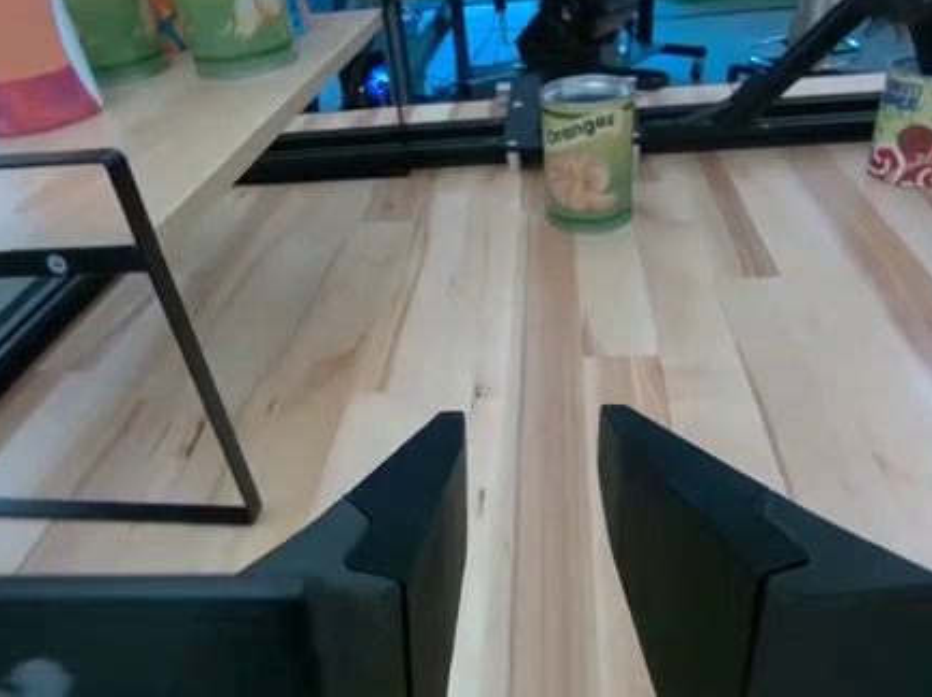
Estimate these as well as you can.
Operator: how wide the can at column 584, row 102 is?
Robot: approximately 6.3 centimeters
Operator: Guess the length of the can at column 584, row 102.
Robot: approximately 11.0 centimeters
